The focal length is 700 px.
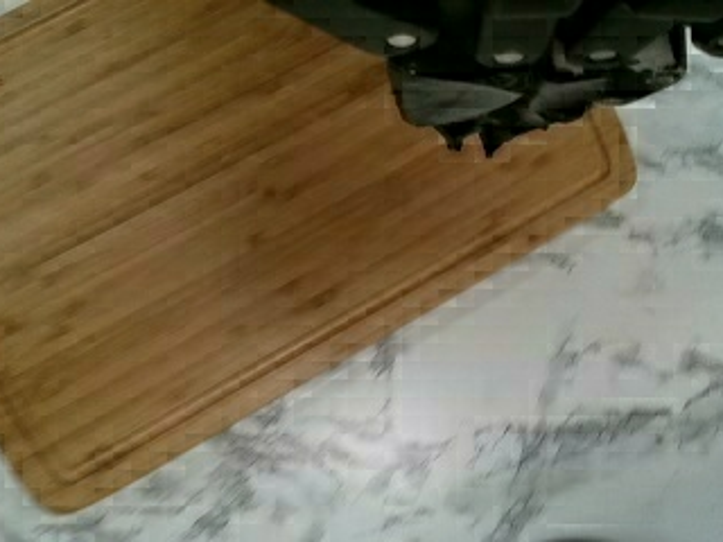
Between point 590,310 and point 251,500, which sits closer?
point 251,500

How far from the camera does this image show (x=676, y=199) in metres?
0.446

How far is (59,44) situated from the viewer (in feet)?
1.429

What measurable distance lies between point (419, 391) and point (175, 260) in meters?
0.165

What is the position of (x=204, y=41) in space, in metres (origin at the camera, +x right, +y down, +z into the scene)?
(-0.099, -0.145, 0.438)

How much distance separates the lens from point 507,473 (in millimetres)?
411

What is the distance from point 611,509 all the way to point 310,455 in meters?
0.177

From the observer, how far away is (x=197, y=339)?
0.406 metres

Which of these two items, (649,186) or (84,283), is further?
(649,186)

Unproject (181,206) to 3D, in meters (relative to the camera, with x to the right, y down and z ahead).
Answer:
(-0.108, -0.039, 0.417)

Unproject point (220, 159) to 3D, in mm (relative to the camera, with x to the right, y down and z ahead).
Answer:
(-86, -68, 424)

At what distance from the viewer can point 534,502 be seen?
16.10 inches

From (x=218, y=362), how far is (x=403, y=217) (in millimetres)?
140

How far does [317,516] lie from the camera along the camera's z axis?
401 mm

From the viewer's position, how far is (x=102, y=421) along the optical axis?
15.68 inches

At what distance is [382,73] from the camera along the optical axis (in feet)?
1.435

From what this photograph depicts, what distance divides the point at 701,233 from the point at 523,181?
11.9 centimetres

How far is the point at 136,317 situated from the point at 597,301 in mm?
278

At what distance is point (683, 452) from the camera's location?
0.419 m

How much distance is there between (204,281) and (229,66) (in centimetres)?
13.7

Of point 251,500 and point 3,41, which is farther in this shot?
point 3,41
